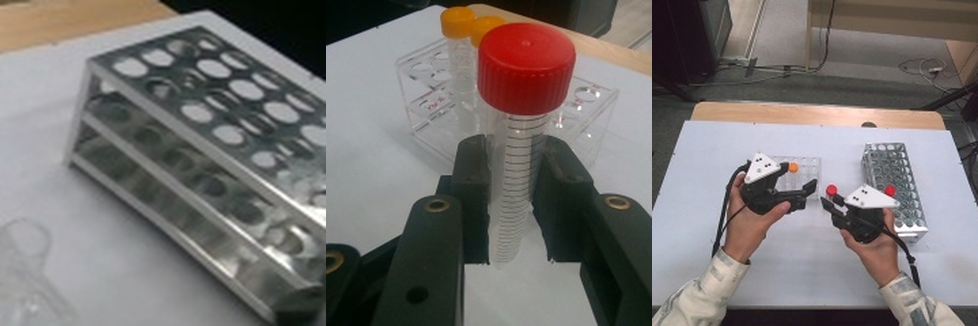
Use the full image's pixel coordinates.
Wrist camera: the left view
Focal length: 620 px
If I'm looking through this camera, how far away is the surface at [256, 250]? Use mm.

Roughly 303 mm.

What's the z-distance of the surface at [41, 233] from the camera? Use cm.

32.1 cm from the camera.

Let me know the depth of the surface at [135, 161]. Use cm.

It's about 33.5 cm away.

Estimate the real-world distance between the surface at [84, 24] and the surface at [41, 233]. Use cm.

Just about 30.6 cm.

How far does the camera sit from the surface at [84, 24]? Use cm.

Maybe 57.9 cm.

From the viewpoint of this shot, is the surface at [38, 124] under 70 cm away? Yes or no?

yes

